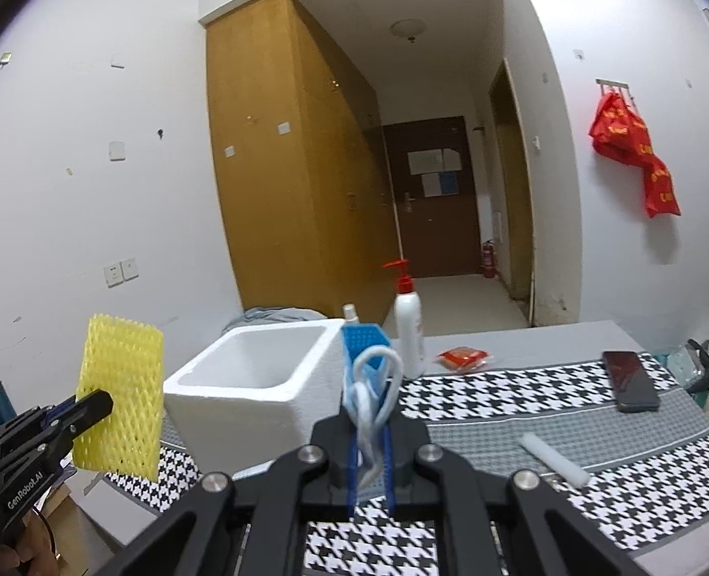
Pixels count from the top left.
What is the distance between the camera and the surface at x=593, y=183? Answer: 3.4 feet
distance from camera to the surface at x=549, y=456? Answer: 0.9 feet
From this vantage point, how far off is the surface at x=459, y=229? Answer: 12.4 feet
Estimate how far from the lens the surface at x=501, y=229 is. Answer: 9.9 feet
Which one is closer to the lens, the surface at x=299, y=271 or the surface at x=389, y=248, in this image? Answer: the surface at x=299, y=271
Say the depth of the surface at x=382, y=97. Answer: 11.6 feet
